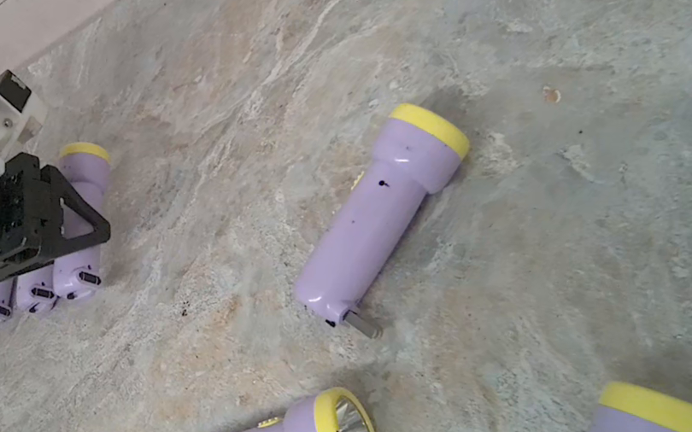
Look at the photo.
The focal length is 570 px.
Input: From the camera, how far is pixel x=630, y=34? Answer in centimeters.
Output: 36
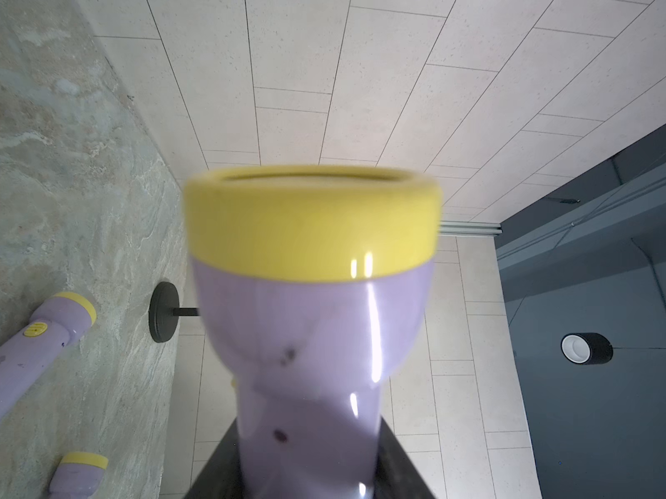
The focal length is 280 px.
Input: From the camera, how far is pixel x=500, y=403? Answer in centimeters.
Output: 80
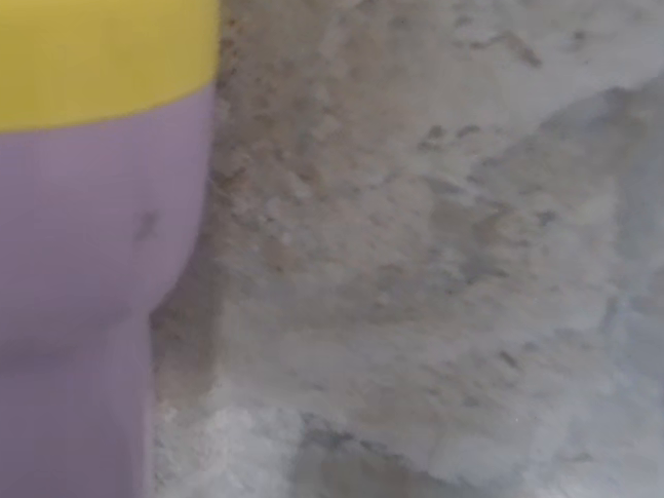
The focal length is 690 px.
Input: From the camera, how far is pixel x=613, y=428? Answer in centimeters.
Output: 10
